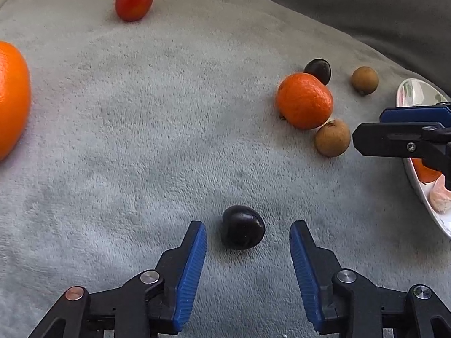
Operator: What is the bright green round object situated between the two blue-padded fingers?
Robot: The round object between the fingers is not bright green but very dark, almost black.
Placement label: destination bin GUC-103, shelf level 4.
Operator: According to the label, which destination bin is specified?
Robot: The specified destination bin is GUC-103.
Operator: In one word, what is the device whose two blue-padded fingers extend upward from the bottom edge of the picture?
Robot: Gripper
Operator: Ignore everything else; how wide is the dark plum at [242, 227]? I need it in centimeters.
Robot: 2.3
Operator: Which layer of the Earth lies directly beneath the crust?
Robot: The mantle
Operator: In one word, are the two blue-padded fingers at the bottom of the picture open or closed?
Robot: Open
